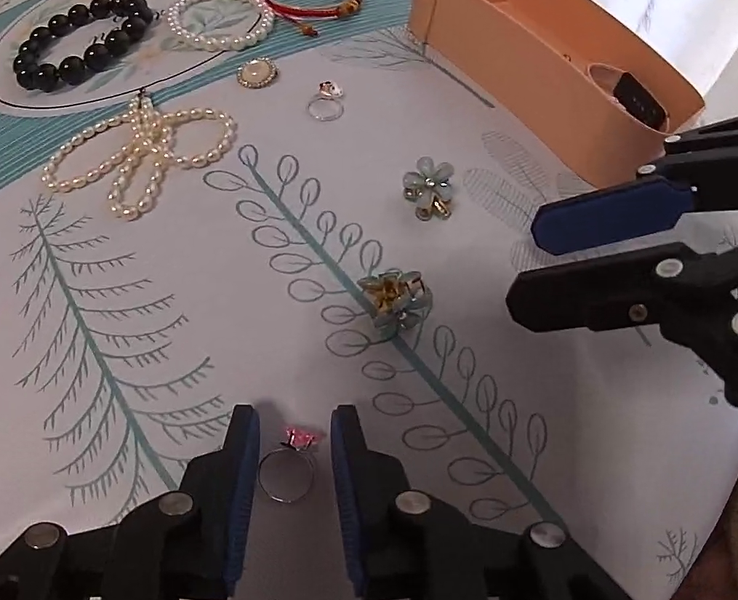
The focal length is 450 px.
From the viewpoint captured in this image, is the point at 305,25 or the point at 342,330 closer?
the point at 342,330

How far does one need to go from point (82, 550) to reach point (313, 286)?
109mm

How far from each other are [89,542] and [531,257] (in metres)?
0.175

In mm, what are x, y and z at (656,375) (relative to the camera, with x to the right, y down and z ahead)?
(126, 32, 163)

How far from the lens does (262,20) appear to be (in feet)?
0.715

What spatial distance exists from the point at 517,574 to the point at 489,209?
0.145m

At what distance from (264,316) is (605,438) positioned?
0.133 m

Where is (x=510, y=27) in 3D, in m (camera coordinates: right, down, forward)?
(0.076, -0.133, 0.184)

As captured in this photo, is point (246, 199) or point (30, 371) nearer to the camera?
point (30, 371)

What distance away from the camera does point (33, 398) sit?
0.113 meters

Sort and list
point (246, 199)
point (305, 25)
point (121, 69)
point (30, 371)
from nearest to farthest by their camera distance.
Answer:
point (30, 371) < point (246, 199) < point (121, 69) < point (305, 25)

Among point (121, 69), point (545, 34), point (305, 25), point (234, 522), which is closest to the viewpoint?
point (234, 522)

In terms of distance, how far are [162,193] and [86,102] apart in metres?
0.083

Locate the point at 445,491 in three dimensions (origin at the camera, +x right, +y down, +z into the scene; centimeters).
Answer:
(2.5, 5.9, 12.9)

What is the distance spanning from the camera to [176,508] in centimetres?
7.1

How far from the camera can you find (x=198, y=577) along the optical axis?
0.060 metres

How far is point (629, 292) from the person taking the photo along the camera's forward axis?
0.314 feet

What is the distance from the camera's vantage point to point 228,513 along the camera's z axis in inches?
2.96

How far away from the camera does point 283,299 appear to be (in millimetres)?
146

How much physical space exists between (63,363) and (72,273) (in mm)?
34

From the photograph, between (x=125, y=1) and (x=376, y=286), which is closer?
(x=376, y=286)

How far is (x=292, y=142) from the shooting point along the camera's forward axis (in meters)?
0.178

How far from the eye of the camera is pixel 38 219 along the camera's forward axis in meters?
0.141
